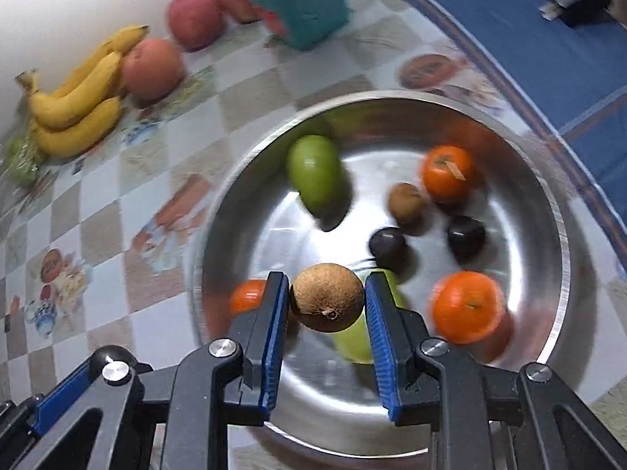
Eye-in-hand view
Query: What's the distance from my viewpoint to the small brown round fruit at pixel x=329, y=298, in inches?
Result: 4.5 inches, roughly.
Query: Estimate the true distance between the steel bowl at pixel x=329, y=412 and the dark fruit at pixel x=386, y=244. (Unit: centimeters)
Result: Roughly 10.8 centimeters in a straight line.
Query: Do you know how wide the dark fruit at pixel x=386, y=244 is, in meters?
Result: 0.022 meters or so.
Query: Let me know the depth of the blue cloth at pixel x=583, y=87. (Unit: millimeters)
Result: 227 millimeters from the camera.
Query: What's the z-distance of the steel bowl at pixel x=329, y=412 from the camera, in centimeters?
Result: Estimated at 17.8 centimeters.
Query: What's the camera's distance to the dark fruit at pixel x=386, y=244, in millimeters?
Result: Around 201 millimeters.
